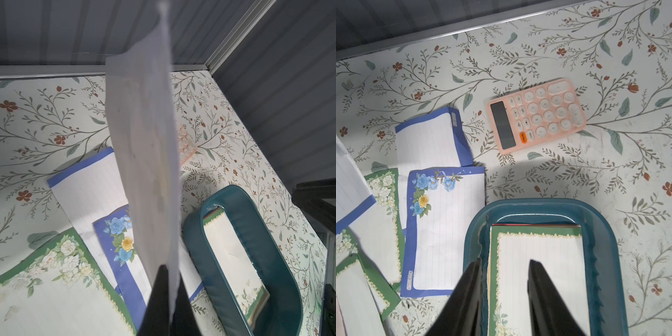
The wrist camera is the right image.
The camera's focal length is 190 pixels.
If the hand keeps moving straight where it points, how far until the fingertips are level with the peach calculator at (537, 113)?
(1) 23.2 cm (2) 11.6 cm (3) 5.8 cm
(1)
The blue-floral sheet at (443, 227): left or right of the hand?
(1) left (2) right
(1)
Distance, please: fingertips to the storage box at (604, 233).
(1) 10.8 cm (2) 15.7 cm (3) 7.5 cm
(2)
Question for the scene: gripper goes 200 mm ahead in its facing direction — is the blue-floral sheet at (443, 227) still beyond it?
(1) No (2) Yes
(1)
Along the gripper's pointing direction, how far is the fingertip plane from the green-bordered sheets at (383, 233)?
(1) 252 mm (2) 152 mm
(2)
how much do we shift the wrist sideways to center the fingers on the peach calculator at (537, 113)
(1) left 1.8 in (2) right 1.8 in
(2)
